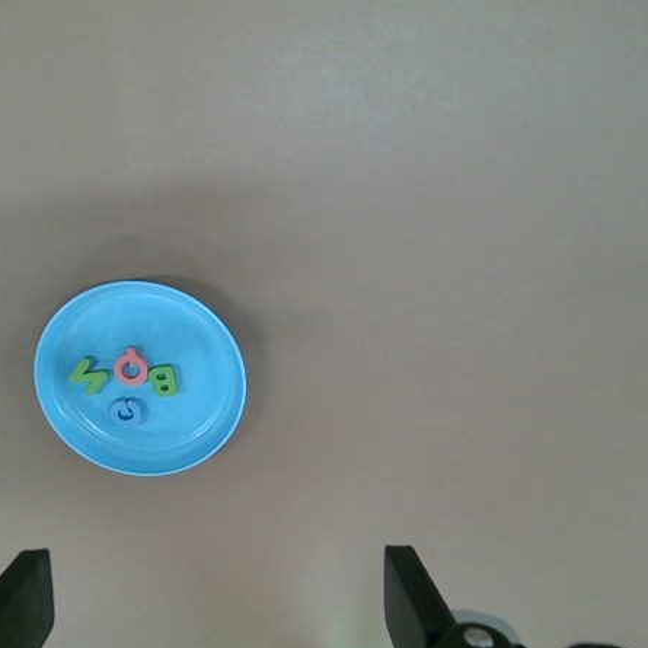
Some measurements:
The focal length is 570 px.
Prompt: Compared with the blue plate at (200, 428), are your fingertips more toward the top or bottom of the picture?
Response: bottom

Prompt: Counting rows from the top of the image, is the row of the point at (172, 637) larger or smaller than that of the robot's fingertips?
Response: larger

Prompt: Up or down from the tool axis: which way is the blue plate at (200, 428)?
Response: down

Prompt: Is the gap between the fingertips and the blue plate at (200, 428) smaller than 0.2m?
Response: no

